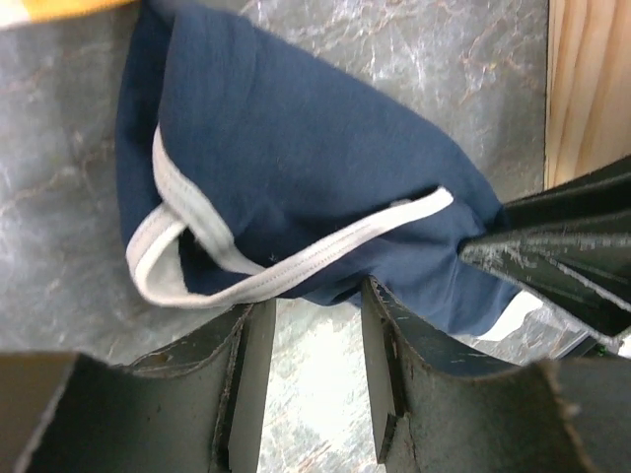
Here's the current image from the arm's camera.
- Is it the case that the point at column 578, row 345 lies farther from the camera than the point at column 58, row 151? Write 1 for yes and 0 for no.
- 1
- Between the point at column 146, row 140 and the point at column 11, row 128, how far is it?
- 3.1 cm
- How far is the point at column 146, row 140 from where the picture was taken?
- 10.8 cm
- Compared with the point at column 408, row 344, is the point at column 293, row 423 closer to the camera? Write 1 for yes and 0 for no.
- 0
